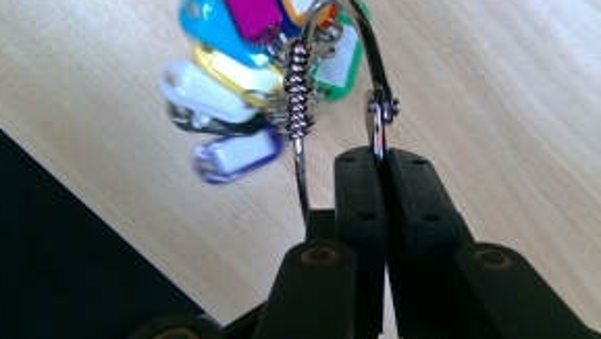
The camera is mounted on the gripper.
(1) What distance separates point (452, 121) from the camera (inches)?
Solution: 8.6 inches
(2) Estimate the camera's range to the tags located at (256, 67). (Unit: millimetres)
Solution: 205 millimetres
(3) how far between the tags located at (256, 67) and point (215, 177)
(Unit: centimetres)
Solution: 6.3 centimetres
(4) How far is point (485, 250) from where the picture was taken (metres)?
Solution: 0.073 metres
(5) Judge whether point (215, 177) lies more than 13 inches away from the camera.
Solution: nope
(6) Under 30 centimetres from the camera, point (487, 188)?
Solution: yep
